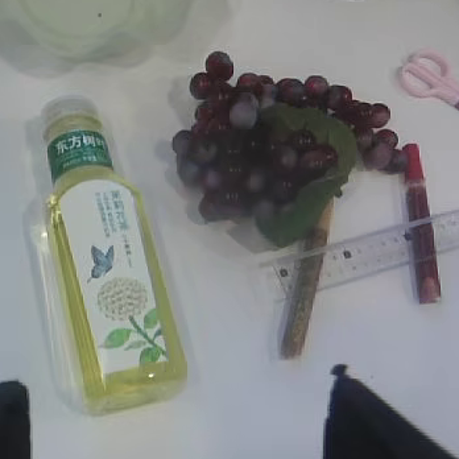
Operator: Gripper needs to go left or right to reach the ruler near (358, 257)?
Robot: The answer is right.
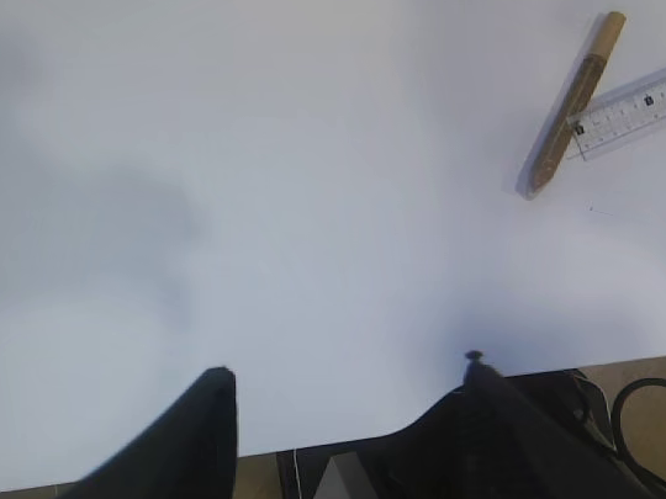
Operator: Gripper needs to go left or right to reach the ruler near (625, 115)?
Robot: The answer is right.
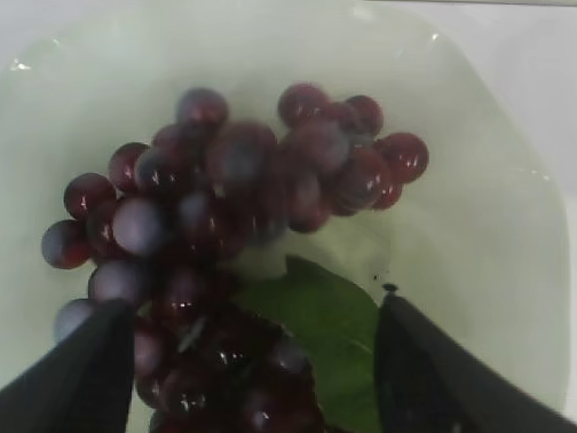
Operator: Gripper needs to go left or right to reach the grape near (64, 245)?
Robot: The answer is left.
